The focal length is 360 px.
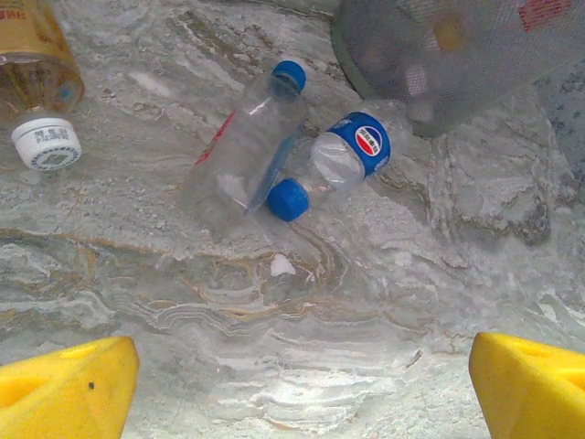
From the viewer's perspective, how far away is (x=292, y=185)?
275 mm

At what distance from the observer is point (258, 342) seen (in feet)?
0.842

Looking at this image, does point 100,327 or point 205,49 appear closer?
point 100,327

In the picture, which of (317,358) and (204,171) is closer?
(204,171)

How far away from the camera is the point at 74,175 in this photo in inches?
9.31

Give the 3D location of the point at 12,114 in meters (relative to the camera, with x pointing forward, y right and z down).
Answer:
(0.202, -0.162, -0.060)

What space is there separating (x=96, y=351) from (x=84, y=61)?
26.4cm

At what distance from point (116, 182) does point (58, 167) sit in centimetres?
3.8

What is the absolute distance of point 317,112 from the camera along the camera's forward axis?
36.6 centimetres

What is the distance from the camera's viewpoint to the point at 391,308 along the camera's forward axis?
0.324m

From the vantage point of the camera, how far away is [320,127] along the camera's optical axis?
0.360 metres

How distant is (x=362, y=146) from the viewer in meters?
0.294

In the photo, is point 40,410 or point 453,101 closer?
point 40,410

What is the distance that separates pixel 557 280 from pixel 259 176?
0.446 m

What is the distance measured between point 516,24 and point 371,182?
0.175 meters

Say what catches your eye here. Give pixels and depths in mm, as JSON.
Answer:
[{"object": "blue cap", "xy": [287, 200], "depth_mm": 271}, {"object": "blue label", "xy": [373, 148], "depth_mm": 299}, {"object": "brown bottle", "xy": [37, 78], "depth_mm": 198}]

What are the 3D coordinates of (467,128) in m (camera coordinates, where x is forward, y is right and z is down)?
(0.492, 0.235, -0.126)

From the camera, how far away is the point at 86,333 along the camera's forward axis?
0.210 m
